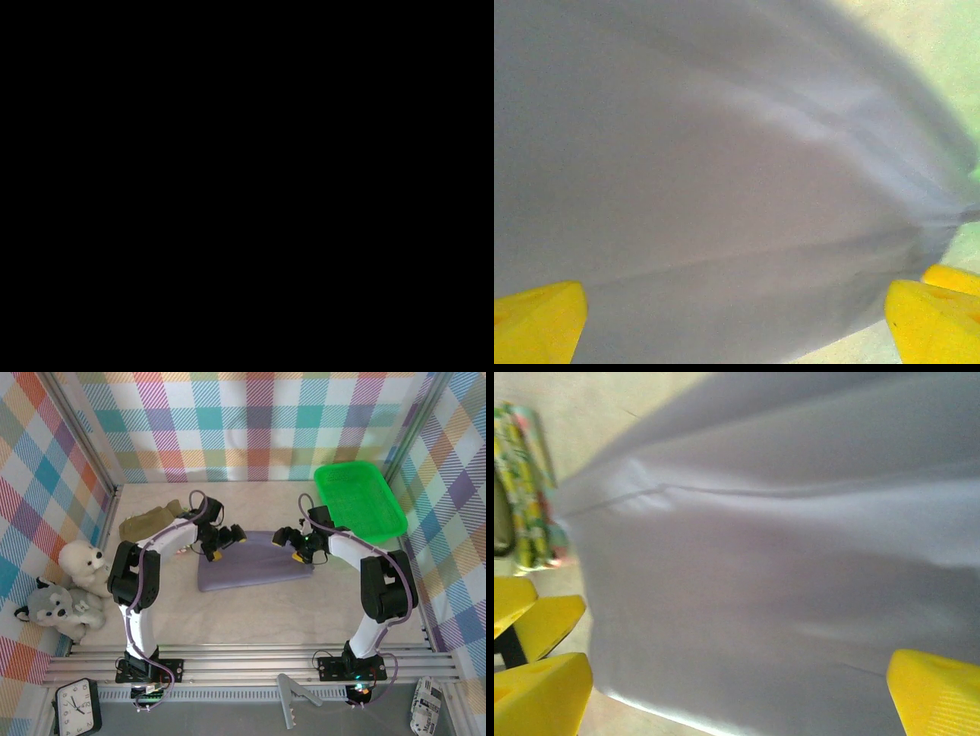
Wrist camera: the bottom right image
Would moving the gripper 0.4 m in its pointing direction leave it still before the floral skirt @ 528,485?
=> no
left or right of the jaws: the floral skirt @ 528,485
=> left
